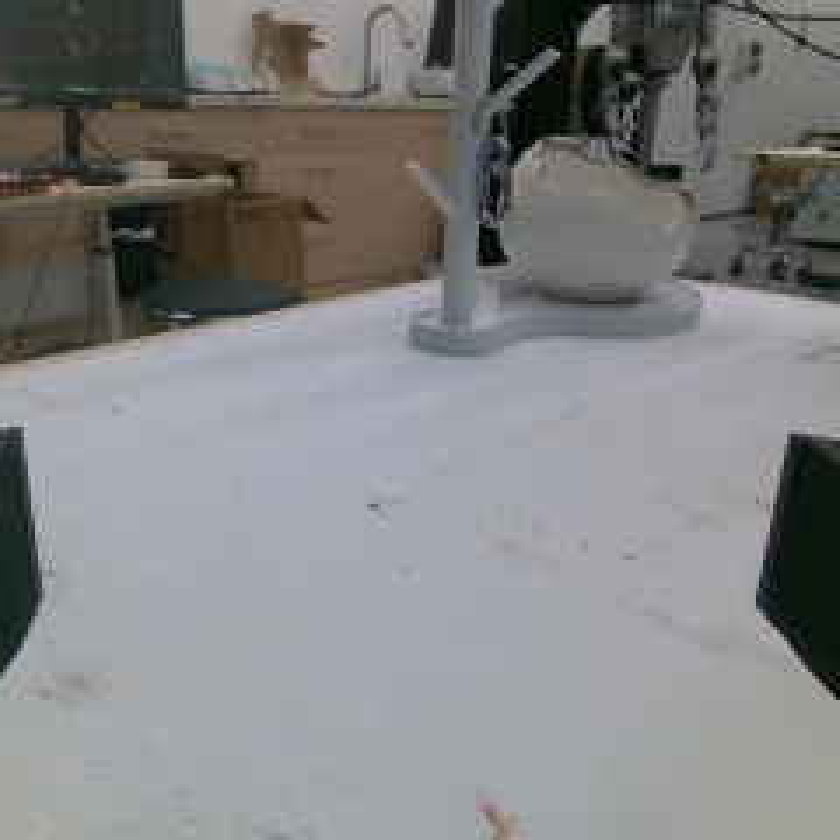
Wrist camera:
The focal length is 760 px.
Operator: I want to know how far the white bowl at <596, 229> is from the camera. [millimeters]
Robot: 490
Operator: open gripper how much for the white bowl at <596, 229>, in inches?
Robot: 4.6
